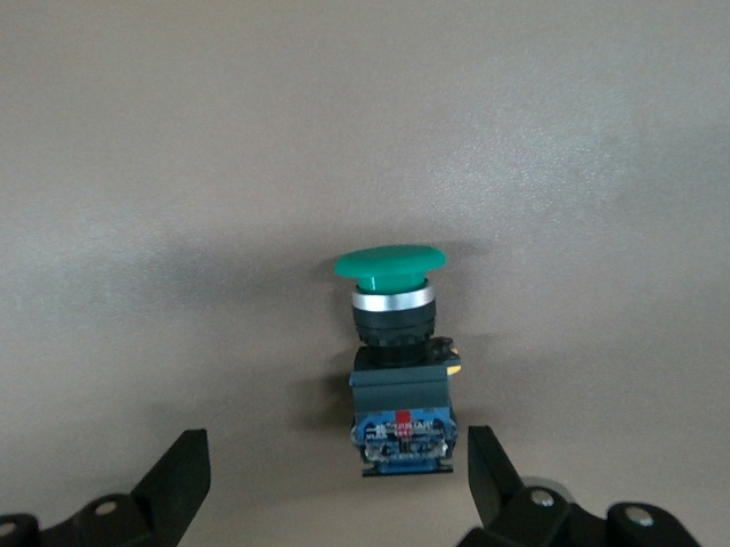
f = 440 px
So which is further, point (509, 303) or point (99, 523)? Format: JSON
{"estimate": "point (509, 303)"}

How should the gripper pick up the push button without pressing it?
Close the fingers gently on the sides of its body and keep them off the cap.

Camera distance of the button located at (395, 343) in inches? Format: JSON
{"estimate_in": 5.9}

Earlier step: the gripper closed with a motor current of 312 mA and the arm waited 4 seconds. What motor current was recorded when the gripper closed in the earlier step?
It was 312 mA.

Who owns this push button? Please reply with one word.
Unknown

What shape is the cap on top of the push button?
It is a round, flattened dome, a bit like a mushroom cap.

